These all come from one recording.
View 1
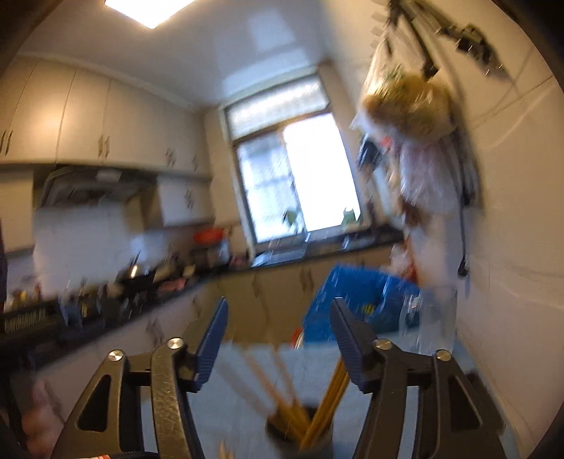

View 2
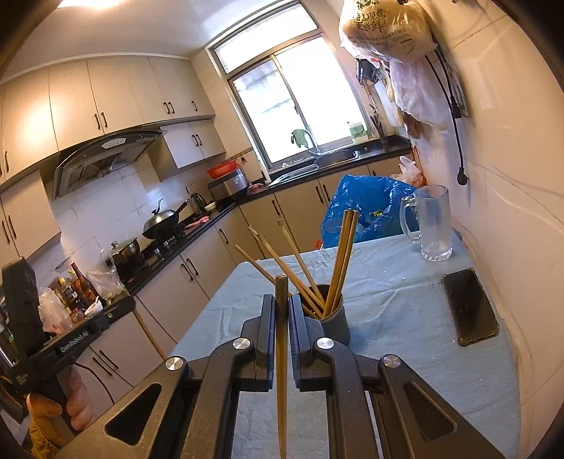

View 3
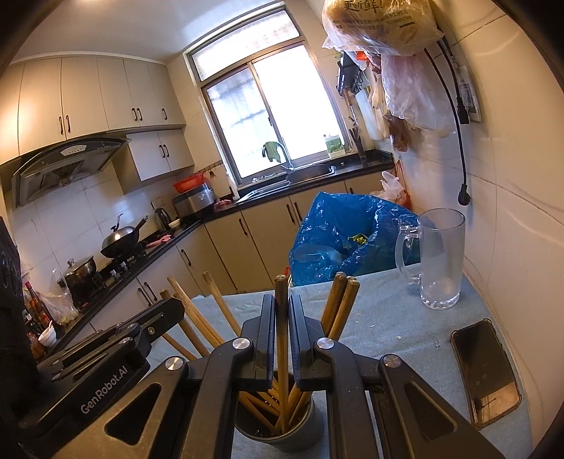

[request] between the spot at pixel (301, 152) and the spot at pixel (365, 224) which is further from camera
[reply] The spot at pixel (301, 152)
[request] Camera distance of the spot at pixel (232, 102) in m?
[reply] 1.77 metres
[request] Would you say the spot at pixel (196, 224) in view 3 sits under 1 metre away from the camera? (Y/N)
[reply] N
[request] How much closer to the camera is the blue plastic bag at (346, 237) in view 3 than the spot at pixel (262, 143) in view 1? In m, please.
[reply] 1.43 metres
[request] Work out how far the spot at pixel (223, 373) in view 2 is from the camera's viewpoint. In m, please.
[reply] 0.06 metres
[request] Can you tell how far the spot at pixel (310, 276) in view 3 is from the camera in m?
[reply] 0.66 metres
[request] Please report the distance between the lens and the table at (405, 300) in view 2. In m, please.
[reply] 0.34 metres
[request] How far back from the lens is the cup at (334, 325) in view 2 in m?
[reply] 0.29 metres
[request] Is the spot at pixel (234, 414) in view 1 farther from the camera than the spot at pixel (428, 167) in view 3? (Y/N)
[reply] N
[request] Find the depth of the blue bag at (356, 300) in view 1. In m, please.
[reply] 0.74 metres
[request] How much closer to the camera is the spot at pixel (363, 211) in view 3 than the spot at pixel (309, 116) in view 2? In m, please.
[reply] 1.12 metres
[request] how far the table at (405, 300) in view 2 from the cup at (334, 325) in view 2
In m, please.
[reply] 0.16 metres
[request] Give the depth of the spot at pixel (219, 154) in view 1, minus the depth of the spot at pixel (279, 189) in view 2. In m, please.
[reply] 0.54 metres
